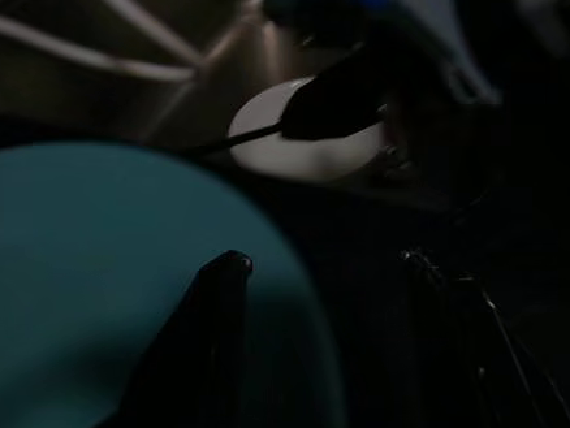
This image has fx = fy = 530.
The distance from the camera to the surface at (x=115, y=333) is 0.16 metres.
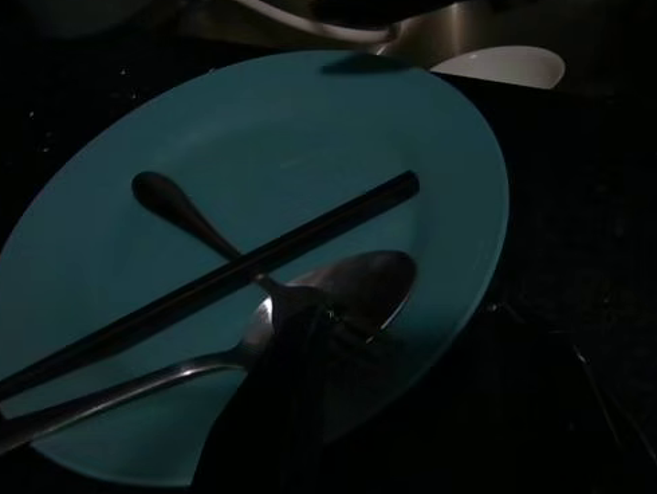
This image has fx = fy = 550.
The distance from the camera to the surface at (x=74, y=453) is 0.17 metres.
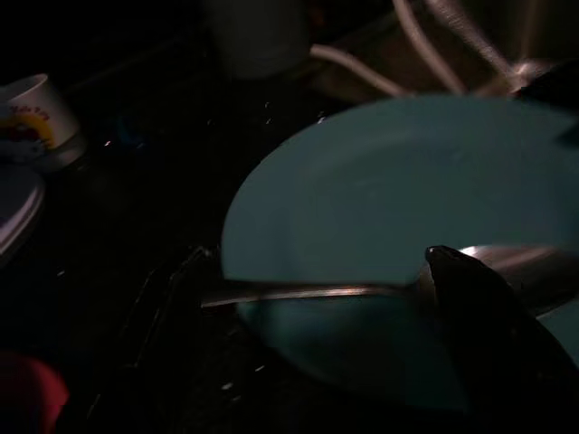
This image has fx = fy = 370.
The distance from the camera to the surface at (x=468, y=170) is 0.22 metres.
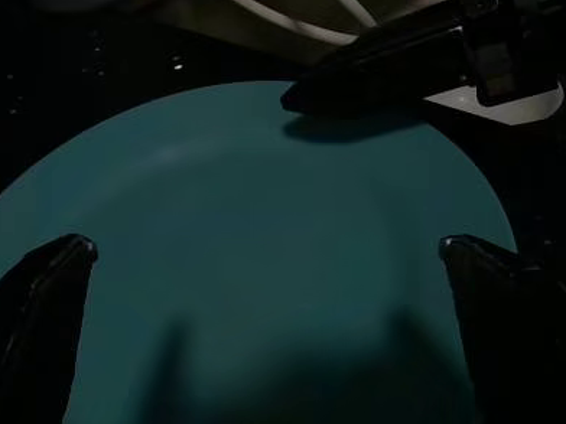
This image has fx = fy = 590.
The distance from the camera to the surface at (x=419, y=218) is 0.20 metres.
